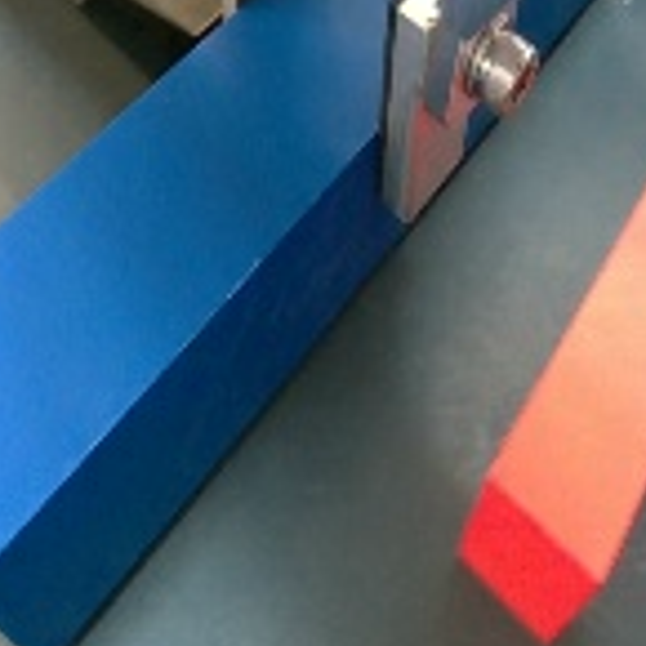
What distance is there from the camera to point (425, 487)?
14.3cm

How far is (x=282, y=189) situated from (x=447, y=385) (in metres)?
0.050

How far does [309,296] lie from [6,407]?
0.064 m

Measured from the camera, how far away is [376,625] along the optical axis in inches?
5.23

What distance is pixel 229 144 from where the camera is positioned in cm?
13.6

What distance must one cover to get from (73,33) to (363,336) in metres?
0.111

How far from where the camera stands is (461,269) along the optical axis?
165 mm

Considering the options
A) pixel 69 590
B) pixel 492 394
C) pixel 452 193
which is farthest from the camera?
pixel 452 193

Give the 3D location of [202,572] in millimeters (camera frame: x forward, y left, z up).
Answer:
(136, 23, -36)

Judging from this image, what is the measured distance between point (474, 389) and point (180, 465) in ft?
0.207

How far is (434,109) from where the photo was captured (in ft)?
0.431

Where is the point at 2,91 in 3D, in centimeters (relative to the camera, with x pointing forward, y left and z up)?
(18.6, 8.9, 4.8)

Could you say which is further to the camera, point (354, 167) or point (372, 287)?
point (372, 287)

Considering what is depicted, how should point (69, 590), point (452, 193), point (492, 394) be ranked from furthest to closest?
1. point (452, 193)
2. point (492, 394)
3. point (69, 590)

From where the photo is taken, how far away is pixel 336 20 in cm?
15.1

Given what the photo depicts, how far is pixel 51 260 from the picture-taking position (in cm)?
12.4

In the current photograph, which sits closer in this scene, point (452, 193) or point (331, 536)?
point (331, 536)

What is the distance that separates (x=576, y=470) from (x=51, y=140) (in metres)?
0.140

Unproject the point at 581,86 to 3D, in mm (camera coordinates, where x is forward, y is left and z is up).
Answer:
(188, -71, 49)

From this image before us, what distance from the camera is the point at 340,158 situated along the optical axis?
0.136 metres

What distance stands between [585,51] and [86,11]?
0.145m

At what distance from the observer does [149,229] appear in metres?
0.128

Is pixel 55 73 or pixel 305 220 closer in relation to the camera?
pixel 305 220
